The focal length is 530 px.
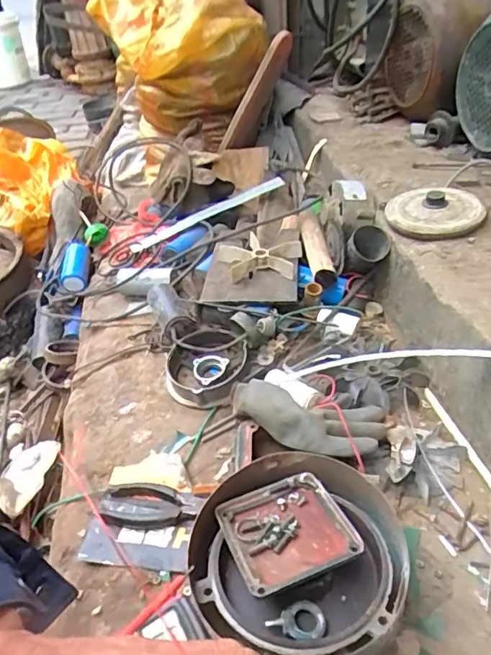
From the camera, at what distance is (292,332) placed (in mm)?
841

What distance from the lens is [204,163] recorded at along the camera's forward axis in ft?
3.824

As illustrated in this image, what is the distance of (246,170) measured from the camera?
131.3 centimetres

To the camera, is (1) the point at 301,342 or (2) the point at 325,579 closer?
(2) the point at 325,579

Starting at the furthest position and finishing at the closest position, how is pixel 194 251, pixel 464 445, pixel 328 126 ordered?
pixel 328 126 > pixel 194 251 > pixel 464 445

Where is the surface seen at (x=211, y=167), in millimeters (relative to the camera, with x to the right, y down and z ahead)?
(-76, -358, 1175)

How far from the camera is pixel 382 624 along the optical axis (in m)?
0.435

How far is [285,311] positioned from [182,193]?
464 mm

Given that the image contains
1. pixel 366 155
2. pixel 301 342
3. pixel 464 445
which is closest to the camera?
pixel 464 445

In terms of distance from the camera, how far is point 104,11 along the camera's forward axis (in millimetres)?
1219

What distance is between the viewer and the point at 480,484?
61.8 cm

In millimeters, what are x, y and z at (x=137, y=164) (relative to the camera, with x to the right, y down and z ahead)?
(-358, -539, 1739)

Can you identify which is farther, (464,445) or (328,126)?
(328,126)

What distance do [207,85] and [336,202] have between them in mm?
502

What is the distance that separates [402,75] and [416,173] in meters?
0.395

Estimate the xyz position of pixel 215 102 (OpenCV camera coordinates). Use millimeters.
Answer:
(-72, -546, 1277)

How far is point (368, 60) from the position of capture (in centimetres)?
143.2

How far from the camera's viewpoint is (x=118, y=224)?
1.316 metres

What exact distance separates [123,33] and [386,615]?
48.72 inches

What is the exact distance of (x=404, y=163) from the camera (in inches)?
41.43

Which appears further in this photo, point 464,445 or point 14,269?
point 14,269

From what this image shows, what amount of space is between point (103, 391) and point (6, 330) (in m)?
0.463

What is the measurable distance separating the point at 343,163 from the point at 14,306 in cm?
79.4
